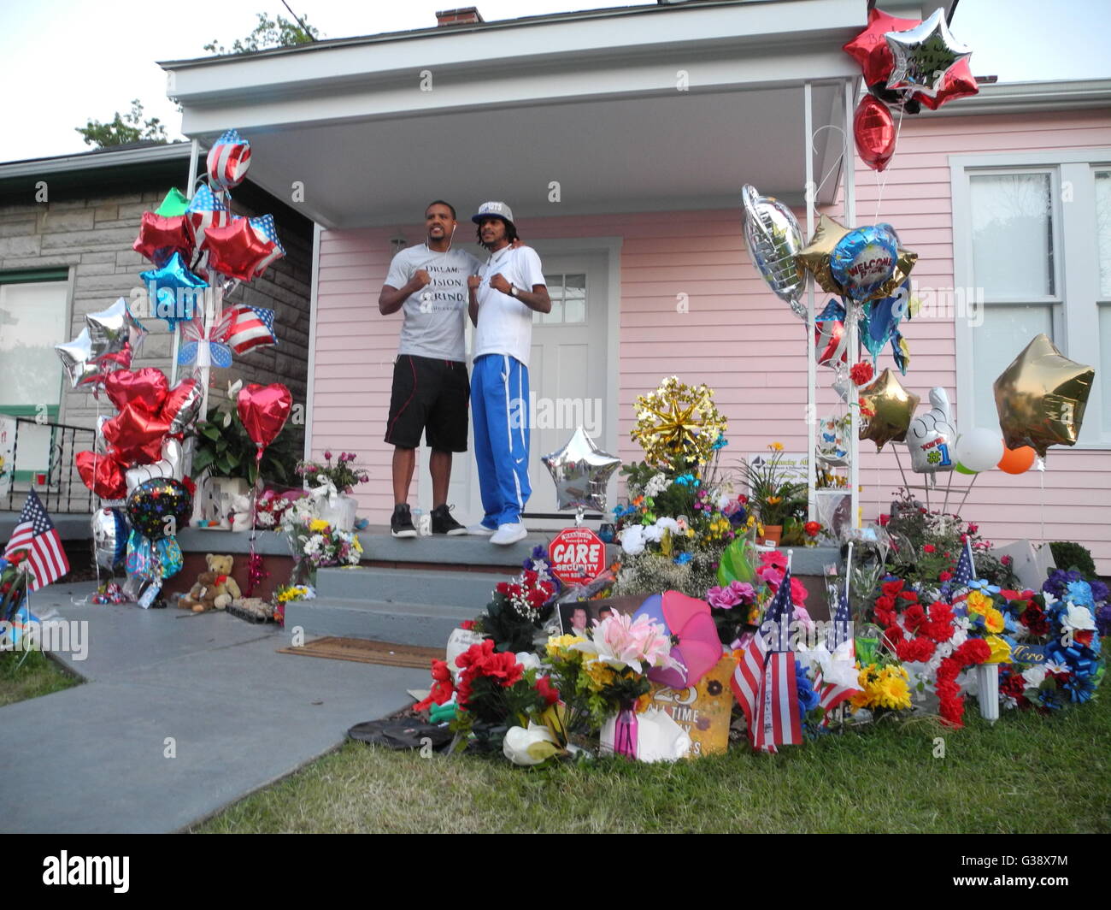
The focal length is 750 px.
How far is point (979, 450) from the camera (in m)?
4.020
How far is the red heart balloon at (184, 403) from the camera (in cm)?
495.3
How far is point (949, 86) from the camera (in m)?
3.889
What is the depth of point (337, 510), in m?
4.773
